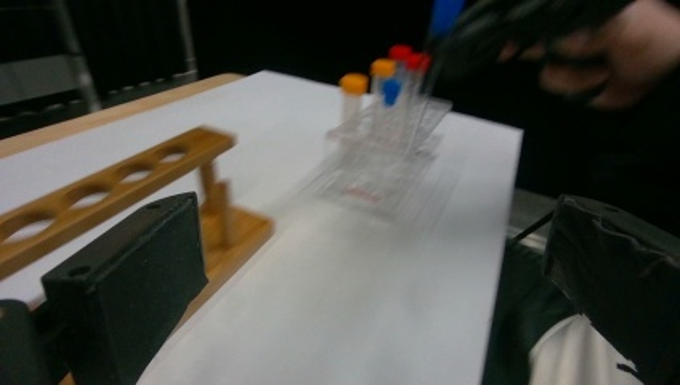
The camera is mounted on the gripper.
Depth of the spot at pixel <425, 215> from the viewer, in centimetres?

about 34.3 cm

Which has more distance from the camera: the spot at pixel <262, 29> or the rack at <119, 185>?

the spot at pixel <262, 29>

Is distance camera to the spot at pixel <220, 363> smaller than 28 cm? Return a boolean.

true

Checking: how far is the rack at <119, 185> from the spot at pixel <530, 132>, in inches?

about 50.7 in

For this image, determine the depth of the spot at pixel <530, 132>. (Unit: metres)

about 1.201 m

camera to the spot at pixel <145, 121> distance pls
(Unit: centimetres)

about 47.8 cm

